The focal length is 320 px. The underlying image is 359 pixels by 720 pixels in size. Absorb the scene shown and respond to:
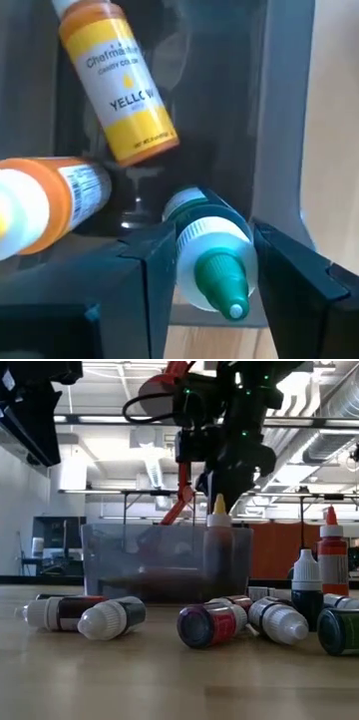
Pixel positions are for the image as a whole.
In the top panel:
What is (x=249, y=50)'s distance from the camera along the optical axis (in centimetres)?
18.8

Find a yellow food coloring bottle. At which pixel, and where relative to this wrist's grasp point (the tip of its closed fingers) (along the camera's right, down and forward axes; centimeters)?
(116,85), offset (-4.3, -6.3, 4.3)

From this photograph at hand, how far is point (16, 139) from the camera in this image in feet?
0.622

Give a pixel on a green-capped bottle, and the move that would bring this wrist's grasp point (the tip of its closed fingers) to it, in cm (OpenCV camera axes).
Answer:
(214, 261), offset (-0.4, 0.3, -2.3)

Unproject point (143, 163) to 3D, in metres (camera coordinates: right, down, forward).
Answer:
(-0.021, -0.009, 0.192)

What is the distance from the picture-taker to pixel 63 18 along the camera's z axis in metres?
0.154

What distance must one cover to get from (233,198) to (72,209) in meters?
0.101

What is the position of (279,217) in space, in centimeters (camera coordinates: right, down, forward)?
(6.1, 2.3, 19.7)

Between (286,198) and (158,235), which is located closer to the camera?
(158,235)

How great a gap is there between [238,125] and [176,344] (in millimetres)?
141

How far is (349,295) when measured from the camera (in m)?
0.059

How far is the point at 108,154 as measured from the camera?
7.54 inches

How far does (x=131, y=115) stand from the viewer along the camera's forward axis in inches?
6.01

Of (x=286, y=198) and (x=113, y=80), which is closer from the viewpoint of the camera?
(x=113, y=80)

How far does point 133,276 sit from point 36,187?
0.064 metres

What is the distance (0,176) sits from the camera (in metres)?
0.102

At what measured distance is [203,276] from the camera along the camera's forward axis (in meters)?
0.084

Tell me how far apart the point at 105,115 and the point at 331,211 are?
145mm

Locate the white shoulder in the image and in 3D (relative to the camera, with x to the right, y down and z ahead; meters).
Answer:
[187,239], at (0.002, 0.017, 0.094)

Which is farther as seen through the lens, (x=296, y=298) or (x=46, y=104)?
(x=46, y=104)
